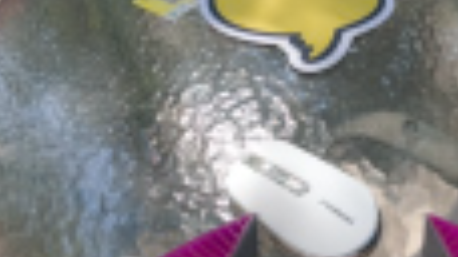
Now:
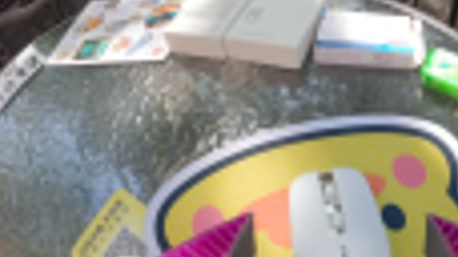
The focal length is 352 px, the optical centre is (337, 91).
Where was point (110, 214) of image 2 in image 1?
out of view
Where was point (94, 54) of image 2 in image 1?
out of view
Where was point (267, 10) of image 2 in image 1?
out of view
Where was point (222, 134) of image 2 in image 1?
out of view
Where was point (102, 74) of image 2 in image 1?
out of view
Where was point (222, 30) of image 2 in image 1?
out of view
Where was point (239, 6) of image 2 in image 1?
out of view
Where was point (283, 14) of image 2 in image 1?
out of view
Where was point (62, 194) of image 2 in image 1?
out of view
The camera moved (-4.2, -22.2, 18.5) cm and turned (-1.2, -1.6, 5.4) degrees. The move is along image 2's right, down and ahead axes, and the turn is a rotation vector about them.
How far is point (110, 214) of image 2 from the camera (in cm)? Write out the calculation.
Match in image 1: out of view, so can't triangulate
Depth by eye ≈ 21.8 cm
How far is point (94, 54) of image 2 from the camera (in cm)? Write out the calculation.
Match in image 1: out of view, so can't triangulate
Depth by eye ≈ 35.3 cm
